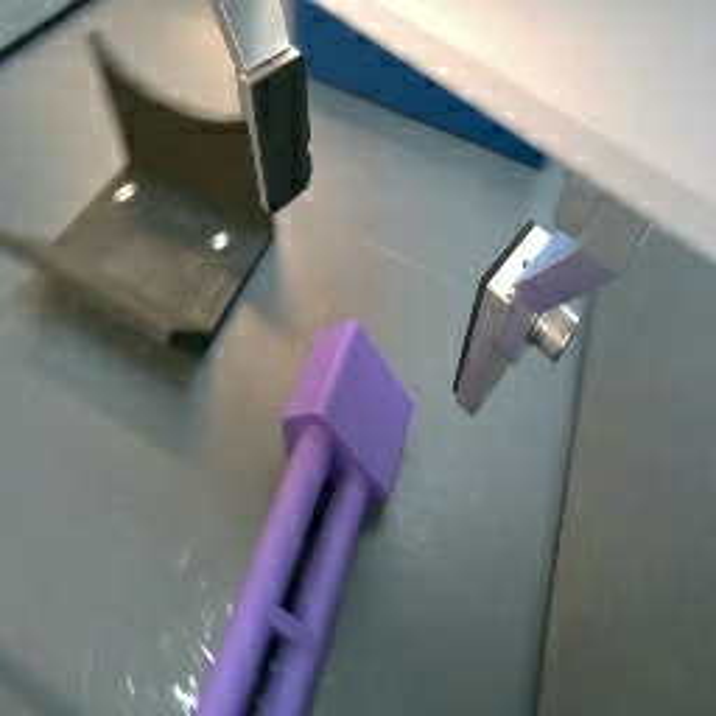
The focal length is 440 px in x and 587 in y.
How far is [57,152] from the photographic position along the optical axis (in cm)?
32.4

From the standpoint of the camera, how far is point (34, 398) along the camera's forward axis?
0.235m

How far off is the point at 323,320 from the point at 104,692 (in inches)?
6.88

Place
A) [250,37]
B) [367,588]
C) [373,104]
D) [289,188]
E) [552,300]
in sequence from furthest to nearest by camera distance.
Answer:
[373,104], [367,588], [289,188], [250,37], [552,300]

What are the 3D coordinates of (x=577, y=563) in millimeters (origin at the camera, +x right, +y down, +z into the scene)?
(105, 71, 200)

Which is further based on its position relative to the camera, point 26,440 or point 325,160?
point 325,160

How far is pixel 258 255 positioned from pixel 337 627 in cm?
17.6

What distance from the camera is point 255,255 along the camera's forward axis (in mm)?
283

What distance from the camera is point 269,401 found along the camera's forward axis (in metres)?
0.244

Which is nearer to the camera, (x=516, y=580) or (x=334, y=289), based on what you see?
(x=516, y=580)

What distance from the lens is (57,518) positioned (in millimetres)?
208

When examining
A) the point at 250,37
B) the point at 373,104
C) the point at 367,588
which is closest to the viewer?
the point at 250,37

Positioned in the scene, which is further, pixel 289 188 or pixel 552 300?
pixel 289 188

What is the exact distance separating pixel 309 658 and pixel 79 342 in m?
0.190

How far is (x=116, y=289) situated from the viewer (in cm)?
24.1

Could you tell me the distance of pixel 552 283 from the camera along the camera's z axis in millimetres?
97

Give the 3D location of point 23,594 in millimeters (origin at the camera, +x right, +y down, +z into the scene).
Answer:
(-146, 79, 193)

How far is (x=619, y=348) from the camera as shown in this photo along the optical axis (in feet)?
0.813

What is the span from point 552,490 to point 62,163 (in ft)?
1.211

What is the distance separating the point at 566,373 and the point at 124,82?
0.997 ft

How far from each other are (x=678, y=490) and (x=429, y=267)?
6.58 inches

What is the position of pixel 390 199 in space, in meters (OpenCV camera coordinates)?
(0.030, -0.088, 0.325)

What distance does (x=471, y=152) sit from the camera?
0.357 m
